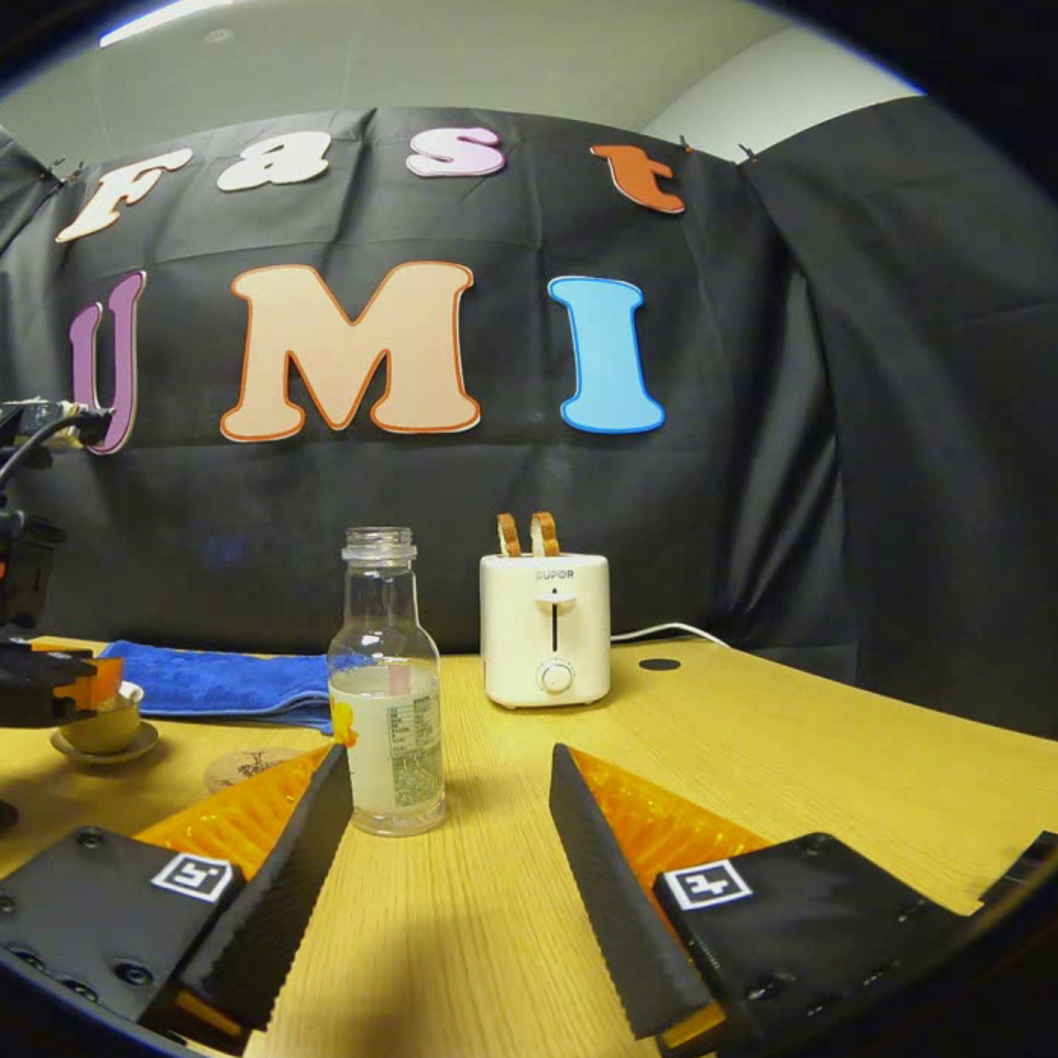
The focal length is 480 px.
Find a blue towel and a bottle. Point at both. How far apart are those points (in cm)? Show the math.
Blue towel: at (199, 685), depth: about 42.5 cm
Bottle: at (381, 658), depth: about 23.9 cm
Difference across the image: about 25.3 cm
Depth difference = 42.5 - 23.9 = 18.6 cm
Distance = sqrt(difference across the image^2 + depth difference^2) = sqrt(25.3^2 + 18.6^2) = 31.4 cm
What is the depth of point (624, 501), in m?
0.690
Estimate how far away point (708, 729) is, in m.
0.370
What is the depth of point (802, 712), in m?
0.362
